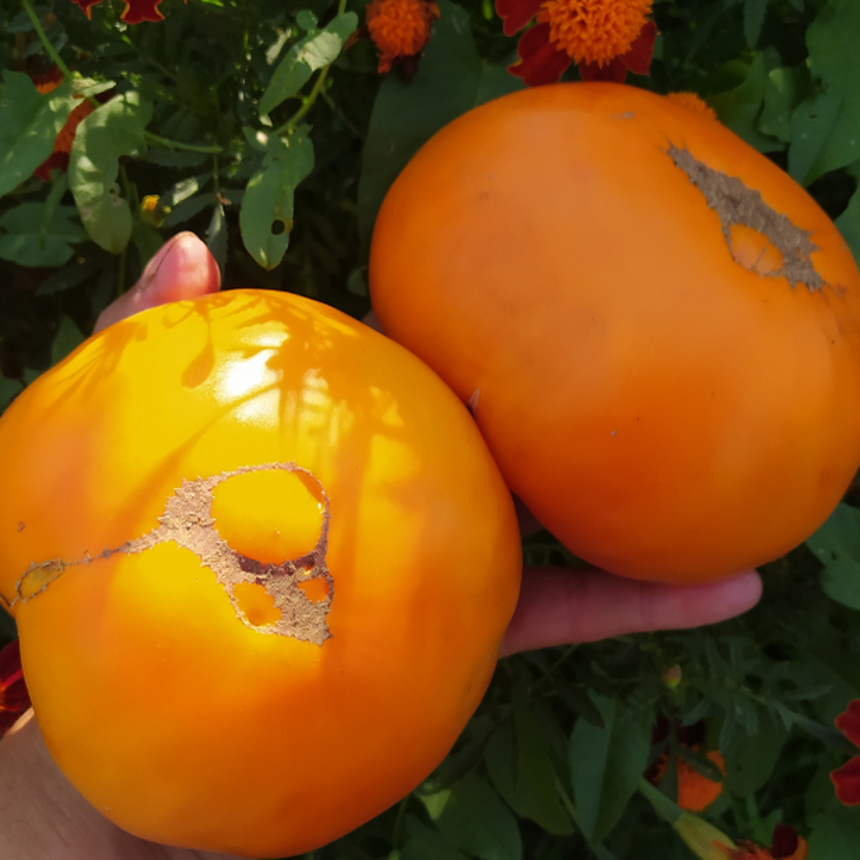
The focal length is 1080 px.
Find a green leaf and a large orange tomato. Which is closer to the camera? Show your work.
Green leaf: at (846, 76), depth ≈ 31.0 cm
Large orange tomato: at (244, 568), depth ≈ 23.5 cm
Compare the depths: 23.5 < 31.0
Answer: large orange tomato
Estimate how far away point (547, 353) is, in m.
0.26
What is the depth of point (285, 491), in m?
0.24
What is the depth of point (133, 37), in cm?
30.5
